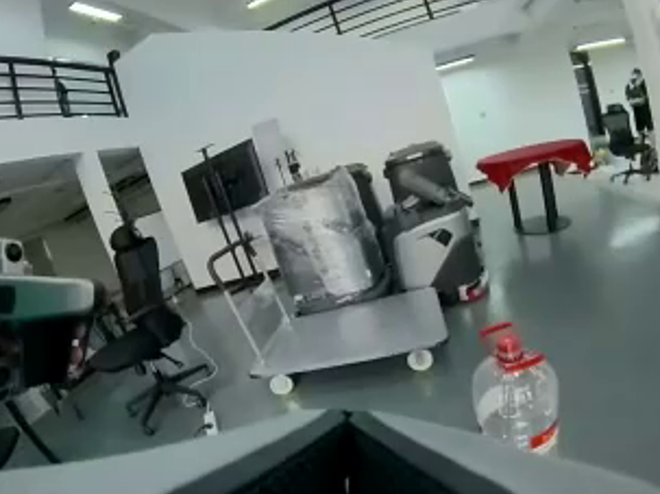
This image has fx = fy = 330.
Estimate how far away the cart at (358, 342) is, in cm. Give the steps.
Physical span ≈ 110.2 cm
Endpoints: (231, 310), (432, 361)
Span in pixels = √((432 - 231)² + (361 - 310)²) = 207 px
Distance = focal length · physical span / span in pixels = 330 · 110.2 / 207 = 175.7 cm
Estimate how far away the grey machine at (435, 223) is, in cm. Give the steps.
Physical span ≈ 56.1 cm
Endpoints: (382, 233), (470, 217)
Span in pixels = √((470 - 382)² + (233 - 217)²) = 89 px
Distance = focal length · physical span / span in pixels = 330 · 56.1 / 89 = 208.0 cm
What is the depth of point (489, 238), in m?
3.130
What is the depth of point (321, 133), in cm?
351.1
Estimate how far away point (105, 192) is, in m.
3.419
